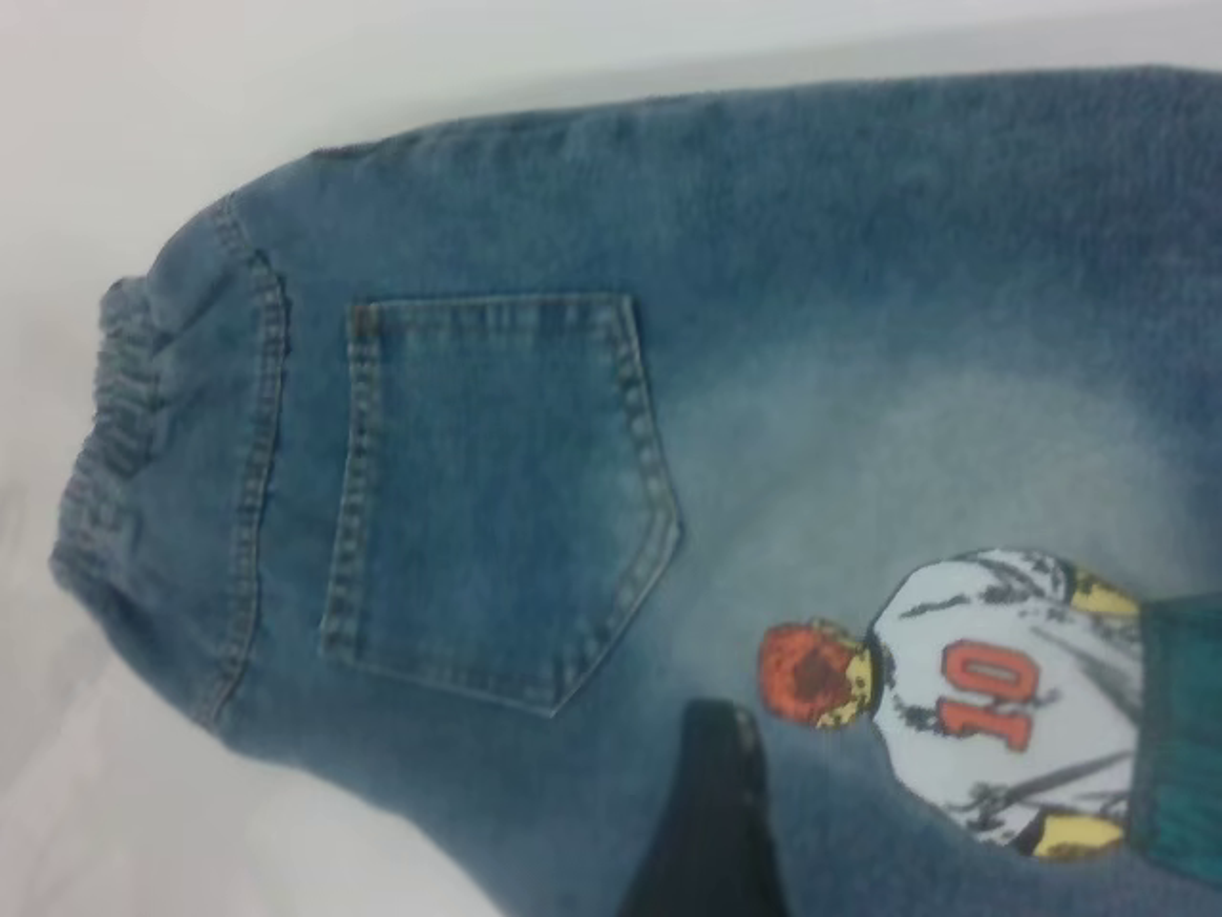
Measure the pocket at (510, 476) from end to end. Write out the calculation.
Physical size ≈ 12.4 cm
Edge pixels: (489, 702), (528, 293)
Size in pixels = √((528 - 489)² + (702 - 293)²) = 411 px
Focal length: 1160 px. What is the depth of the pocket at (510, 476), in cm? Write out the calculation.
Distance = focal length · physical size / size in pixels = 1160 · 12.4 / 411 = 35.0 cm
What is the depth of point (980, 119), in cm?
27.4
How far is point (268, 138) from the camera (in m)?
0.439
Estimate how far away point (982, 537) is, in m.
0.268
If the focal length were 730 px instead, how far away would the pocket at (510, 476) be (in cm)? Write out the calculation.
Distance = focal length · physical size / size in pixels = 730 · 12.4 / 411 = 22.0 cm
